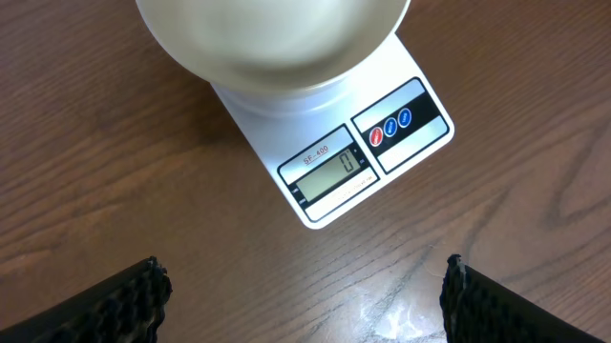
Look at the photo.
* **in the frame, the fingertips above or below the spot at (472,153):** below
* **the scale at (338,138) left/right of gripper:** right
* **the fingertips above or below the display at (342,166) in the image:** below
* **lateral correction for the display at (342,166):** right 3 centimeters
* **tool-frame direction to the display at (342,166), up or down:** down
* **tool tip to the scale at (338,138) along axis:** 17 centimeters
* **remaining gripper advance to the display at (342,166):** 16 centimeters
